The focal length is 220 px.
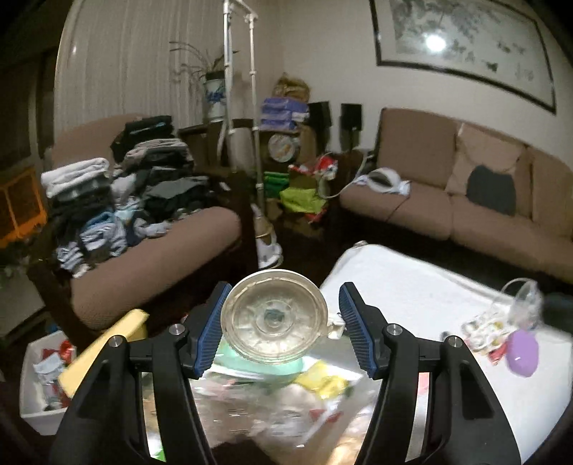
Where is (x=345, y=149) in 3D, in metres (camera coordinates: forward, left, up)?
(1.722, -0.514, 0.688)

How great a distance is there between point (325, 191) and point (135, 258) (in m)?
1.04

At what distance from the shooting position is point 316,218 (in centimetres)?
136.8

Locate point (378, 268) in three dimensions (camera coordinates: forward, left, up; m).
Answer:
(0.542, -0.249, -0.098)

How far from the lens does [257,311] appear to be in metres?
0.11

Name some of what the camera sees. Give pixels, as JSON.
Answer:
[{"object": "clear glass lid", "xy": [273, 316]}]

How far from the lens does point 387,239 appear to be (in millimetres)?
1055

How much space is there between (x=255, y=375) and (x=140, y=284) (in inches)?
19.45

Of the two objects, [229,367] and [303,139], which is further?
[303,139]

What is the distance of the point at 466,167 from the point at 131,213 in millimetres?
1741

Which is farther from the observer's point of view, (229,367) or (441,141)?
(441,141)

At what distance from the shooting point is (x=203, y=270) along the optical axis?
0.76 m

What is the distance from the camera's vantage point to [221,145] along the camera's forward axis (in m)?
1.02

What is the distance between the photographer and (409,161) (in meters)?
1.29

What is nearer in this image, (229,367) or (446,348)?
(446,348)

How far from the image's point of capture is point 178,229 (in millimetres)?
719

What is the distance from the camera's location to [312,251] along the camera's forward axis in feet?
4.48

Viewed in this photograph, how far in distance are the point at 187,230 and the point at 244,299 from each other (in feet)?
2.27
